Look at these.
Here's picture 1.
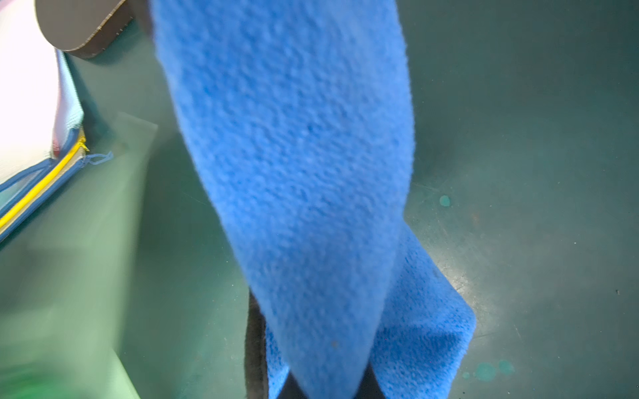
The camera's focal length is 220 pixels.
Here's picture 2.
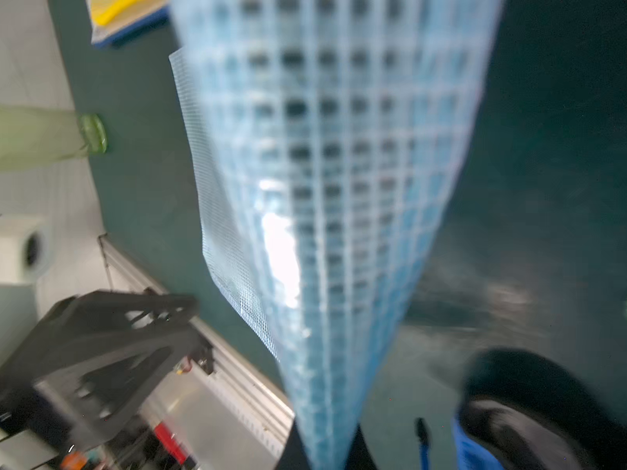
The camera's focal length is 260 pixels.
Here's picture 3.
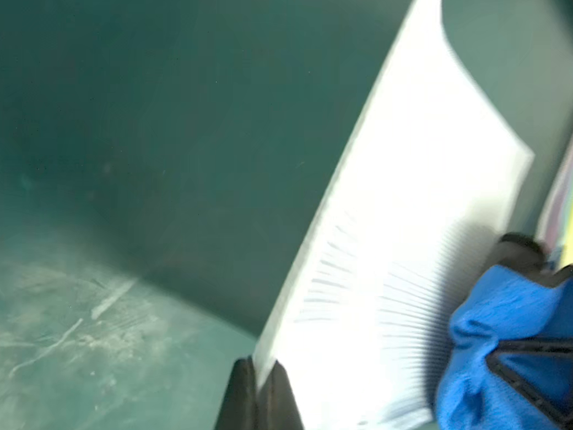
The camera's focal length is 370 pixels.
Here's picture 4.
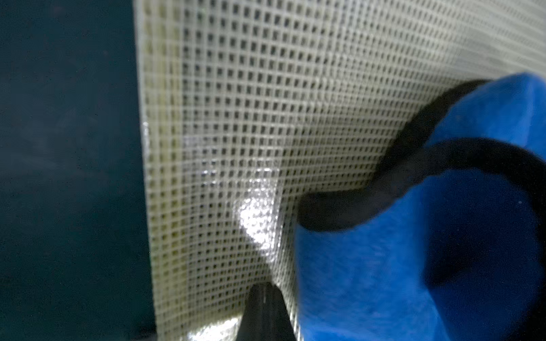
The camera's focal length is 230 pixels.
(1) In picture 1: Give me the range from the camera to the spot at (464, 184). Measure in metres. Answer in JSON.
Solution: {"value_m": 0.216}
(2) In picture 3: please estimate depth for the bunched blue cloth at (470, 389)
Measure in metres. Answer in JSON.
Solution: {"value_m": 0.285}
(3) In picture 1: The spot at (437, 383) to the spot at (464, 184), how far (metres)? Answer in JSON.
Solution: {"value_m": 0.172}
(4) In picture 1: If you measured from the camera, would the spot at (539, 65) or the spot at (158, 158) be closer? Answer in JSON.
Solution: {"value": "spot at (539, 65)"}
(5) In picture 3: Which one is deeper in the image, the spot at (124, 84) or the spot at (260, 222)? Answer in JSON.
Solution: {"value": "spot at (260, 222)"}
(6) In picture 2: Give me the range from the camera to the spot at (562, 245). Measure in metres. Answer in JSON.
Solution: {"value_m": 0.141}
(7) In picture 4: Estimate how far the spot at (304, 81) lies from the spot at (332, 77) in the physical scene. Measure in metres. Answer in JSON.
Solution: {"value_m": 0.009}
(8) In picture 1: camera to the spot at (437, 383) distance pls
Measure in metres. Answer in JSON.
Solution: {"value_m": 0.097}
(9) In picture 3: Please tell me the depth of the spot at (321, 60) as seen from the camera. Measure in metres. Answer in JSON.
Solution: {"value_m": 0.185}
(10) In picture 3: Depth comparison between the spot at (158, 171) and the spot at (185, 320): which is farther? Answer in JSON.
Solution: {"value": "spot at (185, 320)"}
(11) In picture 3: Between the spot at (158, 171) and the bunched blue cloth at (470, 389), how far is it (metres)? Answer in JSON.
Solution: {"value_m": 0.264}
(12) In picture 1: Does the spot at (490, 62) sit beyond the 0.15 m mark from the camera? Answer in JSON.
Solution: {"value": true}
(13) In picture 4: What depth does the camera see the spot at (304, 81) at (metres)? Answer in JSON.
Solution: {"value_m": 0.069}
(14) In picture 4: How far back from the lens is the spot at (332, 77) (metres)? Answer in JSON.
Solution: {"value_m": 0.072}
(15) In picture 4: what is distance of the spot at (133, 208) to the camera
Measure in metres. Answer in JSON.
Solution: {"value_m": 0.062}
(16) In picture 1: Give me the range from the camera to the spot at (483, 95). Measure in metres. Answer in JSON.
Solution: {"value_m": 0.210}
